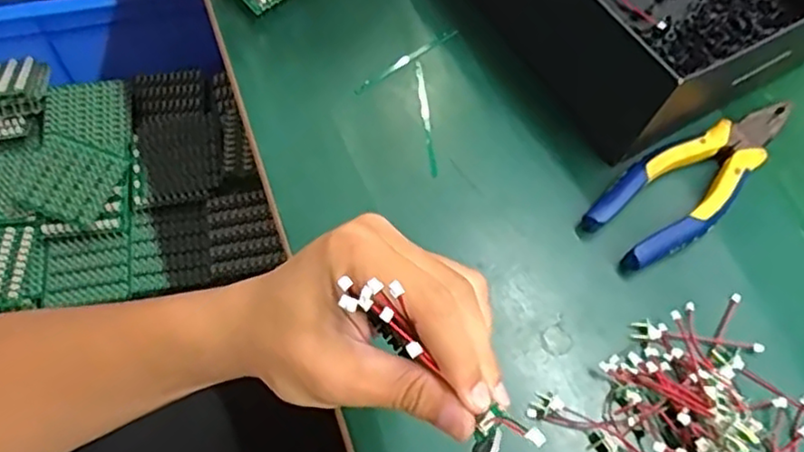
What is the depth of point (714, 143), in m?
0.397
